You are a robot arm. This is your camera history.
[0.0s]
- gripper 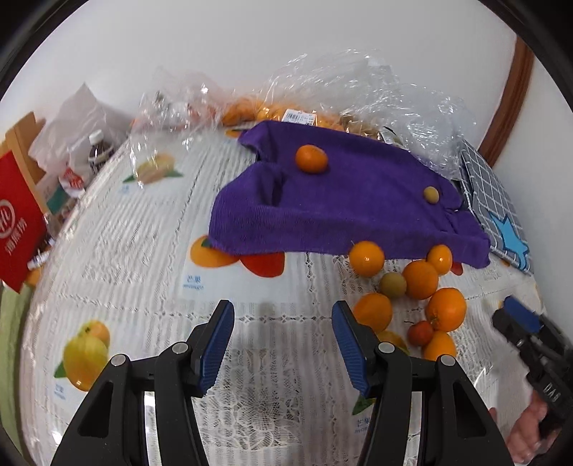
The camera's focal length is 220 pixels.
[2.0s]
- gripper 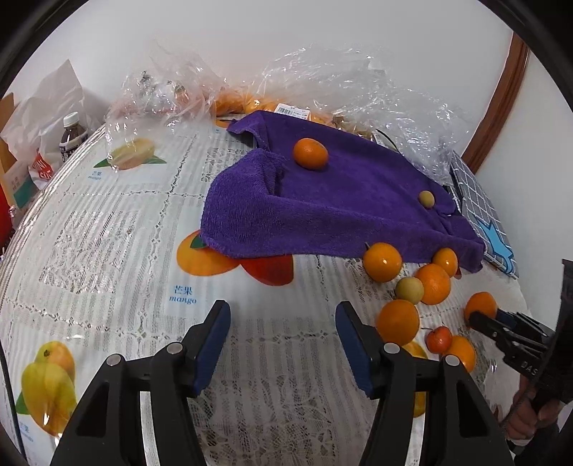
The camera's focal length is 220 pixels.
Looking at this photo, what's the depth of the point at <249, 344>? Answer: Somewhere near 0.115 m.
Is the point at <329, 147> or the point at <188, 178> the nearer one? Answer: That would be the point at <188, 178>.
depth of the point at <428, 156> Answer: Depth: 0.342 m.
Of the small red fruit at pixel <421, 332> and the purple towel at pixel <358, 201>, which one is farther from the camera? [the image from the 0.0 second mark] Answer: The purple towel sits farther back.
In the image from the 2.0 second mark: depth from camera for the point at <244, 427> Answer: It's about 0.083 m away.
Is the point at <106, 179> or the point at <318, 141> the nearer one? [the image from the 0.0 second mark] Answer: That would be the point at <106, 179>.
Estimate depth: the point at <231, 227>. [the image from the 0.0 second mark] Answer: 0.182 m.
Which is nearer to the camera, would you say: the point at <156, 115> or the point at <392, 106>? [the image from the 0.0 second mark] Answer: Should be the point at <156, 115>.
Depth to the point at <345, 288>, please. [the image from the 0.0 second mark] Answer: The point at <345, 288> sits about 0.187 m away.
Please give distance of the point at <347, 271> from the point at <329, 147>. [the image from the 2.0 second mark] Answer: They're about 0.216 m apart.
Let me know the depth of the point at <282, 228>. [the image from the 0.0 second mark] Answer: Maybe 0.184 m.
